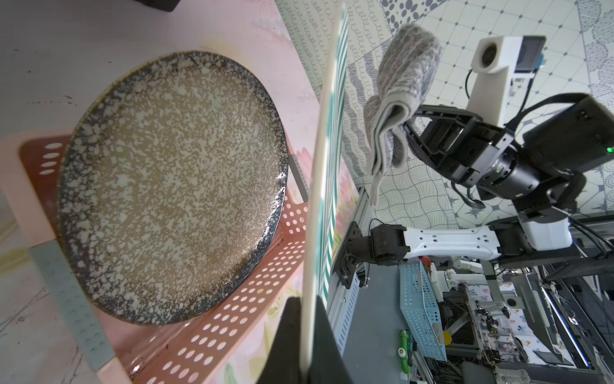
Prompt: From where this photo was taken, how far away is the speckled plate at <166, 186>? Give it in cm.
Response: Roughly 20.4 centimetres.

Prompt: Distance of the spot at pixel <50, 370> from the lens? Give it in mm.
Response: The depth is 166 millimetres.

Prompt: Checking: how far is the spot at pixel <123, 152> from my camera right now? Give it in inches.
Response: It's about 6.7 inches away.

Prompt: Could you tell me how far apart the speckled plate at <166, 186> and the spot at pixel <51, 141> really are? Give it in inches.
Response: My estimate is 3.0 inches.

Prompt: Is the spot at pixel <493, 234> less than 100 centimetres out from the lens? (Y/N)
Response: Y

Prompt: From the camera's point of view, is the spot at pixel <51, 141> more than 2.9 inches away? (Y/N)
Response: Y

